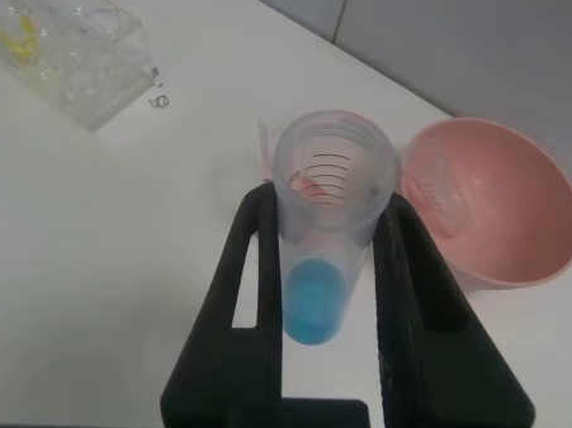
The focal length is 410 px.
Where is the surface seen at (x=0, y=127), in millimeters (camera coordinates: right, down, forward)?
(-255, -78, 368)

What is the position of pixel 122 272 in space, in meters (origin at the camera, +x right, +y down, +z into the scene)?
(-0.128, 0.046, 0.322)

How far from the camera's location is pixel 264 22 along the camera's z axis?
18.90 inches

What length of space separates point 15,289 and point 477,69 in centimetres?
44.5

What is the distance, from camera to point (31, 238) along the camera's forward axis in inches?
12.80

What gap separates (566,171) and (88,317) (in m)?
0.464

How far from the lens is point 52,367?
0.285 metres

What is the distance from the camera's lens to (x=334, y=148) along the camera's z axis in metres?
0.123

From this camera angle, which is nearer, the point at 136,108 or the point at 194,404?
the point at 194,404

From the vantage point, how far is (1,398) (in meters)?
0.273

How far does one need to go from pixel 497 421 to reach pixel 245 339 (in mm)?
45

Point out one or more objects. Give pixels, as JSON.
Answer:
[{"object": "tube", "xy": [318, 290]}]

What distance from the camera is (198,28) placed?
1.507 feet

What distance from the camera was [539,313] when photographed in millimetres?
357

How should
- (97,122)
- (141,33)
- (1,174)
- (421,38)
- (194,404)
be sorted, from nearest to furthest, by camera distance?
(194,404), (1,174), (97,122), (421,38), (141,33)

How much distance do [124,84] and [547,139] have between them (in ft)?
1.376

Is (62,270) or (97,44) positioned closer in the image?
(62,270)

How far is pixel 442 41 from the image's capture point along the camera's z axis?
400 millimetres
